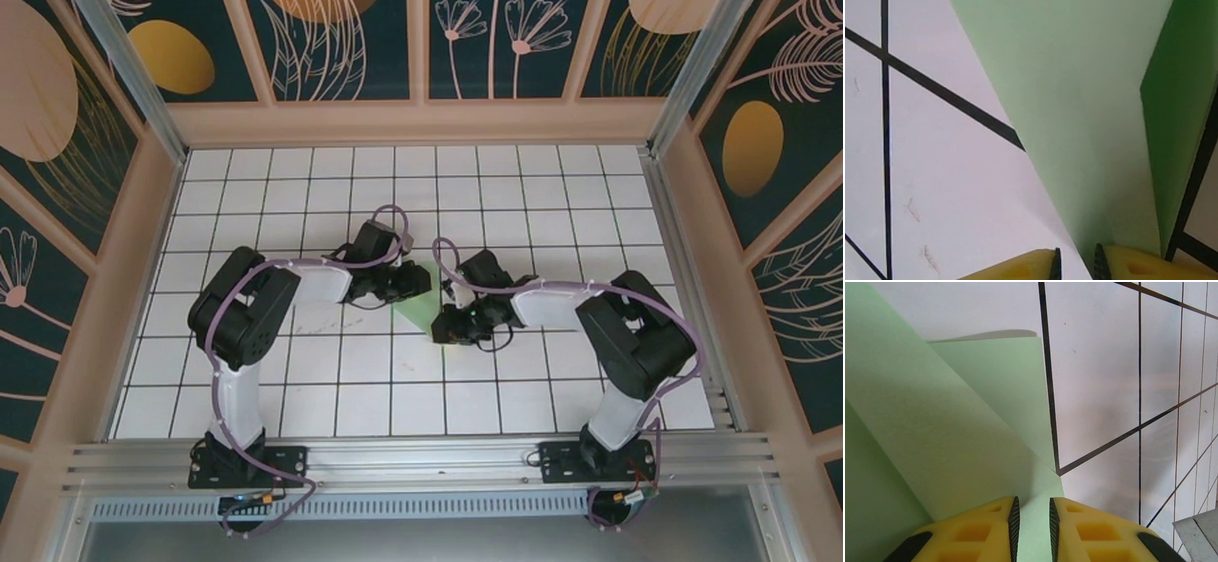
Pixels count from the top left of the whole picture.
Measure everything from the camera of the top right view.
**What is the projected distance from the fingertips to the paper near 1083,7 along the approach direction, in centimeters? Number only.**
1.2

